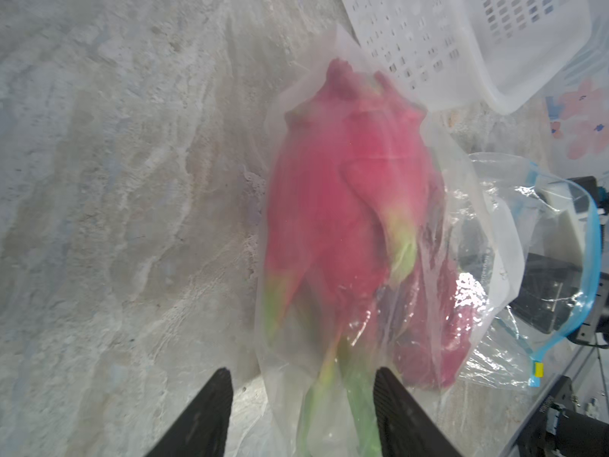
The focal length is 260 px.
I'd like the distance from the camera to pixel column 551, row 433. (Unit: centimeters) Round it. 38 cm.
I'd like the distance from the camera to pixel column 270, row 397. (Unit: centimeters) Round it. 18 cm.
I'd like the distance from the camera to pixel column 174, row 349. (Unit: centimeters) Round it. 16 cm.
